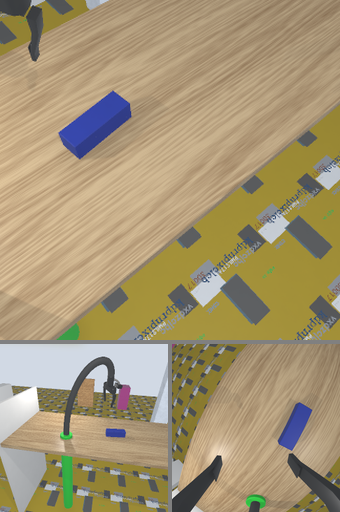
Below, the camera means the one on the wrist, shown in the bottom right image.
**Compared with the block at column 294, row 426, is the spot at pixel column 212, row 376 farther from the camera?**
yes

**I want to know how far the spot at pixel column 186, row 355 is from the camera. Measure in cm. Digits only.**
118.1

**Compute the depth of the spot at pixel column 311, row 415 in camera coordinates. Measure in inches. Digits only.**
12.3

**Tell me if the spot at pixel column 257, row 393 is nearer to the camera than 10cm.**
no

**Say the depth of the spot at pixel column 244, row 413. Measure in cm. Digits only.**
34.1

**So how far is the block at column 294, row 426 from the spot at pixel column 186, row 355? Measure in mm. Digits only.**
2135

